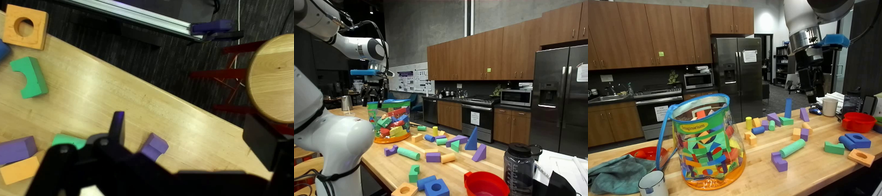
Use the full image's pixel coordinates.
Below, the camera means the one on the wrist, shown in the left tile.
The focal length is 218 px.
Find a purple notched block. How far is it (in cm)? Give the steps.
Pixel: (154, 146)
Endpoints: (145, 141), (163, 153)
Apparent size = √((163 − 145)² + (153 − 141)²) = 22 px
Real size ≈ 4.4 cm
Depth = focal length × real size ÷ apparent size = 218 × 4.4 ÷ 22 = 43.6 cm
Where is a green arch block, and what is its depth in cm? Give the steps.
Pixel: (33, 77)
Endpoints: (22, 57), (36, 96)
Apparent size = √((36 − 22)² + (96 − 57)²) = 41 px
Real size ≈ 7.7 cm
Depth = focal length × real size ÷ apparent size = 218 × 7.7 ÷ 41 = 40.9 cm
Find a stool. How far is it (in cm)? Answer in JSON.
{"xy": [290, 79], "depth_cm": 81.3}
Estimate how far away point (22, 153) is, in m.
0.435
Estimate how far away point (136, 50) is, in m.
1.488
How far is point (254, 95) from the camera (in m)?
0.813
